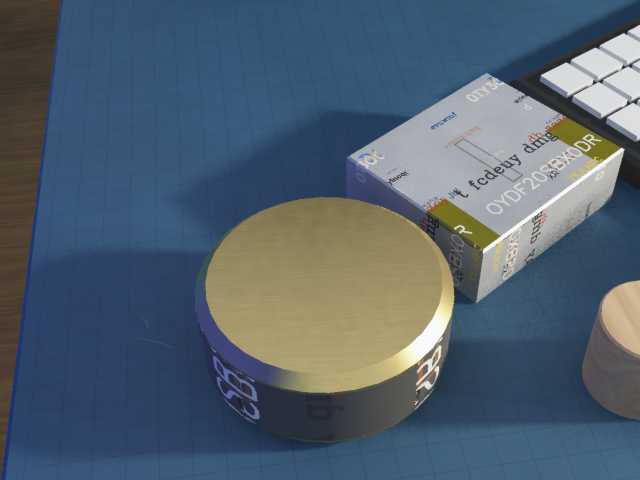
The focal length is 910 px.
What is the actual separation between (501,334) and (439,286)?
0.143 feet

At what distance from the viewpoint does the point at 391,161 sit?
1.136 ft

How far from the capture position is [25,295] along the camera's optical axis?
13.47 inches

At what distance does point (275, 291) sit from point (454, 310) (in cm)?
7.4

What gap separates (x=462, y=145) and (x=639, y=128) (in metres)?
0.080

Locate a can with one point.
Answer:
[325, 318]

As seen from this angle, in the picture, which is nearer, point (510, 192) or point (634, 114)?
point (510, 192)

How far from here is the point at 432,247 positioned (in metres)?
0.304

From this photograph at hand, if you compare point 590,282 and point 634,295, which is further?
point 590,282

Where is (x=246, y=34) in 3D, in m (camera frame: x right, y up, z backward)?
(-0.037, 0.104, -0.461)

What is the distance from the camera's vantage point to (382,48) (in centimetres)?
44.9

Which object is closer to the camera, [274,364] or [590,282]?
[274,364]

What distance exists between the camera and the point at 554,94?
396 mm

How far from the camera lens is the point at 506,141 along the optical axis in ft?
1.157

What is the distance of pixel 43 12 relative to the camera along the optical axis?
64.41 inches

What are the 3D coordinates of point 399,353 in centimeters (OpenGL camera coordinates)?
(2.4, -3.4, -27.3)

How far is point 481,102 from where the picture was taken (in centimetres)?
37.0

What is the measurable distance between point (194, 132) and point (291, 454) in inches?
6.75
